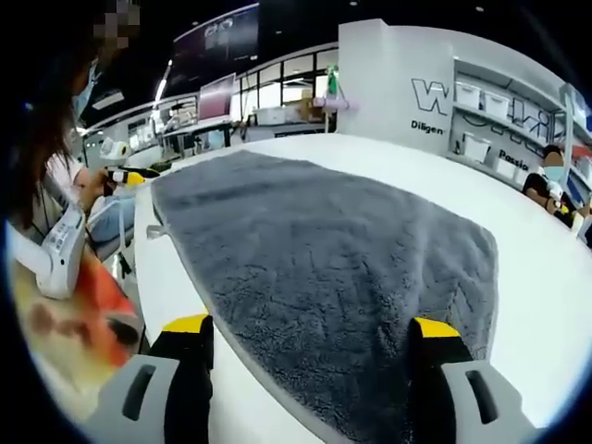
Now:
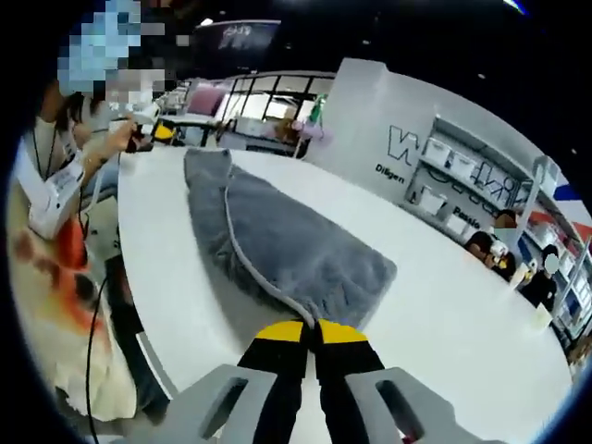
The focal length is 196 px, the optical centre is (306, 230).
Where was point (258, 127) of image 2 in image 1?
[280, 114]
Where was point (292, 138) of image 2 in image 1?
[318, 115]
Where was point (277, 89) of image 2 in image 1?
[285, 74]
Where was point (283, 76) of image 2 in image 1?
[286, 60]
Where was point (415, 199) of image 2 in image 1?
[460, 149]
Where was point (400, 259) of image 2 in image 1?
[489, 223]
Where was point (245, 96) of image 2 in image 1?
[256, 91]
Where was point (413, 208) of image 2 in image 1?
[461, 159]
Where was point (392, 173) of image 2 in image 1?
[429, 126]
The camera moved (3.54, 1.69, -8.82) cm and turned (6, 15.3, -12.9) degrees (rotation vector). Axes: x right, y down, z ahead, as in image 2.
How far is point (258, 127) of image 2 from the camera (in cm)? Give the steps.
Same point in image 1: (280, 114)
Lens distortion: too large to triangulate
Estimated depth ≈ 231.6 cm
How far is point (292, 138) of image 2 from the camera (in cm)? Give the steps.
Same point in image 1: (318, 115)
Lens distortion: too large to triangulate
Estimated depth ≈ 287.8 cm
